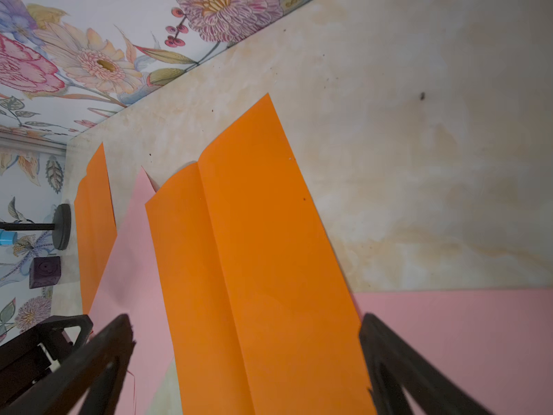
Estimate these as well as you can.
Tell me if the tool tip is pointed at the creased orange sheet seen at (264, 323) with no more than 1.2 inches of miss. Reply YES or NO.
NO
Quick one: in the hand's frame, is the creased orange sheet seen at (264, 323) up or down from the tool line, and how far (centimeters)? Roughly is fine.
7 centimeters down
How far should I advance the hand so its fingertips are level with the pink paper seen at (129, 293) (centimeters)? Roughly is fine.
18 centimeters
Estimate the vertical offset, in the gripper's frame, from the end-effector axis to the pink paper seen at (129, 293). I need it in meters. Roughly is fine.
0.17 meters down
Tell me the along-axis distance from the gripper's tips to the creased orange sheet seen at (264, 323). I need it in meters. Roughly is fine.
0.06 meters
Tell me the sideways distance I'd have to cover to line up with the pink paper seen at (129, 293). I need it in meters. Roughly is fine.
0.17 meters left
